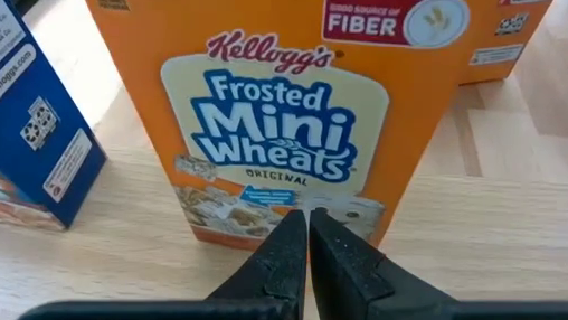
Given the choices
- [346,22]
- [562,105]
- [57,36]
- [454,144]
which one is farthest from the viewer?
[57,36]

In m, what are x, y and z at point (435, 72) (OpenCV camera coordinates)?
(0.027, -0.016, 0.066)

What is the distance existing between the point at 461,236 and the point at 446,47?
4.66 inches

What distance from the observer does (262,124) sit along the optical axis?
0.086m

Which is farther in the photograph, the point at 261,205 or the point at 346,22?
the point at 261,205

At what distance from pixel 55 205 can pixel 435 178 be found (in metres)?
0.170

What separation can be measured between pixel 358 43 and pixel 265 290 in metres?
0.045

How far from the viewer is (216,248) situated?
15.4 cm

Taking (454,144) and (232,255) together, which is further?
(454,144)

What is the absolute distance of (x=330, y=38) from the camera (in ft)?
0.210

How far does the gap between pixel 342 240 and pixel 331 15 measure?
48 millimetres

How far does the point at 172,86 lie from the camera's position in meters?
0.081

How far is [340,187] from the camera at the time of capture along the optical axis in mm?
98

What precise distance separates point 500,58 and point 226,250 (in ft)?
0.770

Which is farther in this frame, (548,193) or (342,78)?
(548,193)

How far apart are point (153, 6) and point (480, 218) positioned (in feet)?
0.512

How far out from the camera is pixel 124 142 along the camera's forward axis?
0.247m

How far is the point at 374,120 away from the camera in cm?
7.7

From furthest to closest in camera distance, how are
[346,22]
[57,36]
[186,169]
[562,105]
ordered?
[57,36]
[562,105]
[186,169]
[346,22]

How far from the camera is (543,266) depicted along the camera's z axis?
0.148 metres

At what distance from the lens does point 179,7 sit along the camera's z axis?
6.5 cm

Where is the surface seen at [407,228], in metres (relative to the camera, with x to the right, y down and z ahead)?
(0.054, 0.030, 0.159)

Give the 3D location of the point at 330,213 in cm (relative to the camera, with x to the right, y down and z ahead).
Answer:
(1.4, 1.6, 11.0)
